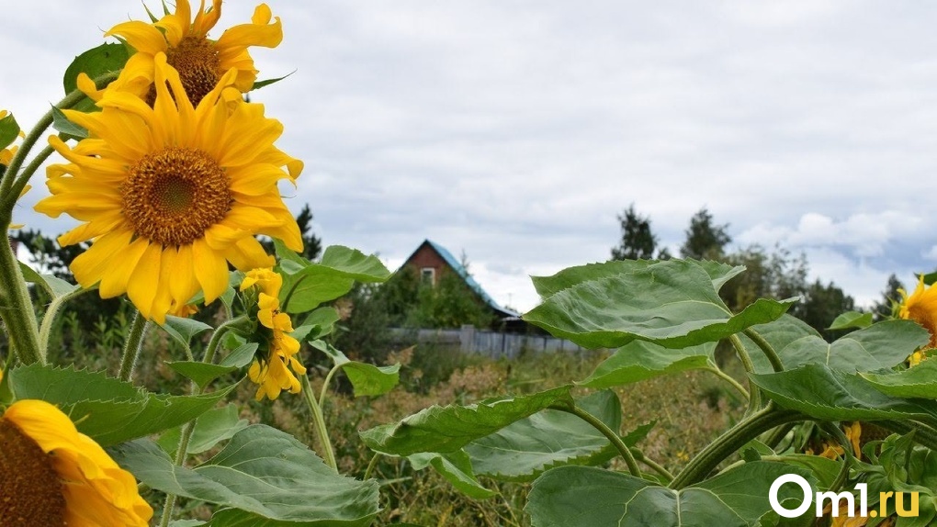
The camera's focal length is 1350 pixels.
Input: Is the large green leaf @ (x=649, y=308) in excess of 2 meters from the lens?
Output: No.
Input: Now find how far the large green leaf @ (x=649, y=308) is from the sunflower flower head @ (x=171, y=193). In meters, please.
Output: 0.440
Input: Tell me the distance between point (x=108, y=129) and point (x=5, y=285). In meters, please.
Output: 0.165
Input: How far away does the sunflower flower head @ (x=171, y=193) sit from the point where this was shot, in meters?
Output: 1.215
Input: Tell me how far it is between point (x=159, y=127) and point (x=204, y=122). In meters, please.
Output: 0.040
